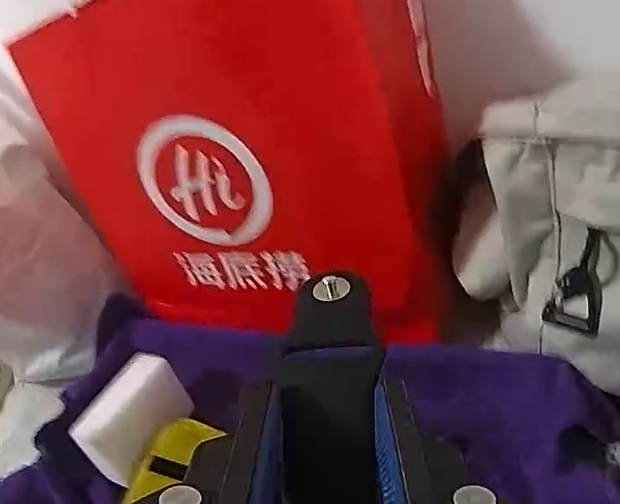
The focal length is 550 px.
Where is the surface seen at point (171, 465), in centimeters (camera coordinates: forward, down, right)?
(30.9, 13.0, -8.6)

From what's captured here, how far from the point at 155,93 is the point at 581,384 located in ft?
0.927

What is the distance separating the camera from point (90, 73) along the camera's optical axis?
284mm

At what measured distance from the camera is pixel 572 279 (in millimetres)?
269

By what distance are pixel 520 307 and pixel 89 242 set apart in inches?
13.08

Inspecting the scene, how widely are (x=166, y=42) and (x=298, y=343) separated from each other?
0.195m

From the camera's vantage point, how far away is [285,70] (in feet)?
0.816

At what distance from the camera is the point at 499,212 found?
282 millimetres

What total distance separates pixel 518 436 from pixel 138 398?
23.4 cm

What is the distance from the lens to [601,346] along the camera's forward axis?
0.879 feet

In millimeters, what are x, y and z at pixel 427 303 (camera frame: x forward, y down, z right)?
(323, 31, 71)

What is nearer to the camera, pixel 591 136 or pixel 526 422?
pixel 591 136

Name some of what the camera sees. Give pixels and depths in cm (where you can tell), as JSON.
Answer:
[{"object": "black block", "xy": [329, 309], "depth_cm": 13.2}, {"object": "yellow pouch", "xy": [174, 452]}, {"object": "white sponge block", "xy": [130, 419], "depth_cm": 32.0}, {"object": "beige backpack", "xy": [556, 220], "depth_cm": 26.8}]

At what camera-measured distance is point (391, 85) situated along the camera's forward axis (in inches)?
10.11

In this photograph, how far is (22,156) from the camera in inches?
16.82

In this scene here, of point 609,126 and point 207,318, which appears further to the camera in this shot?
point 207,318

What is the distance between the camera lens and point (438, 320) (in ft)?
1.103

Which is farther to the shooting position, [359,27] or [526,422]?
[526,422]
